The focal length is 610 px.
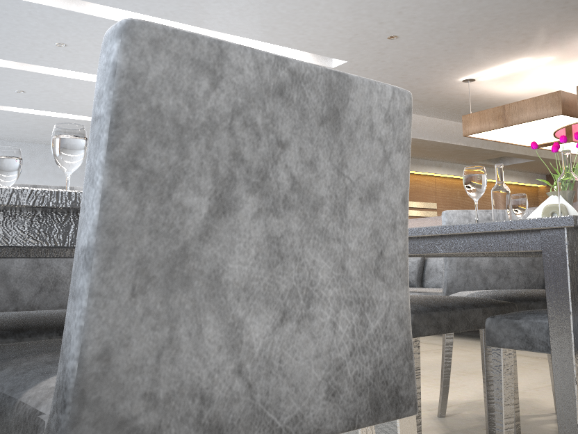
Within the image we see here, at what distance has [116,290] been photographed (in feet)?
1.64

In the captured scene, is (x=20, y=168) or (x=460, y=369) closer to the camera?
(x=20, y=168)

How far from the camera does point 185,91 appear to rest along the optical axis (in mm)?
528

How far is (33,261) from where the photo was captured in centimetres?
147

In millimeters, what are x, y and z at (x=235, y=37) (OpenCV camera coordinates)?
(-477, -1603, 5424)

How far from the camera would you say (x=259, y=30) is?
198 inches

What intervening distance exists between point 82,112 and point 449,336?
6.52 metres

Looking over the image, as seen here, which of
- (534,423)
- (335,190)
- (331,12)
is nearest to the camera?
(335,190)

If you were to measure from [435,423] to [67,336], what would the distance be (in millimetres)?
1950

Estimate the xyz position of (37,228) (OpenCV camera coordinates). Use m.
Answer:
(-0.27, 0.01, 0.66)

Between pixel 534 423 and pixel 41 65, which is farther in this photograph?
pixel 41 65

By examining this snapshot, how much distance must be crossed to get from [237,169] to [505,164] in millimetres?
10365

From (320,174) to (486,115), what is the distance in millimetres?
6023

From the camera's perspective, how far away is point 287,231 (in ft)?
2.00

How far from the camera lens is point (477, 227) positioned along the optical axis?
47.4 inches

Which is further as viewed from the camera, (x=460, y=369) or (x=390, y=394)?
(x=460, y=369)

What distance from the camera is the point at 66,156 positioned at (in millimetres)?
922

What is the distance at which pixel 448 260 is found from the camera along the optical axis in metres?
2.30

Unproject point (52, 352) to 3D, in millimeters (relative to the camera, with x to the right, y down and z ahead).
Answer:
(-265, 151, 698)

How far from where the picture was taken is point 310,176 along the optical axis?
63cm

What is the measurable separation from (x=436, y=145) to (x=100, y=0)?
17.3ft

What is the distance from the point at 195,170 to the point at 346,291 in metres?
0.22

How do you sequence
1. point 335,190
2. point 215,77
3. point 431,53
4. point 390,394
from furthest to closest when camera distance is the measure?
point 431,53 > point 390,394 > point 335,190 > point 215,77
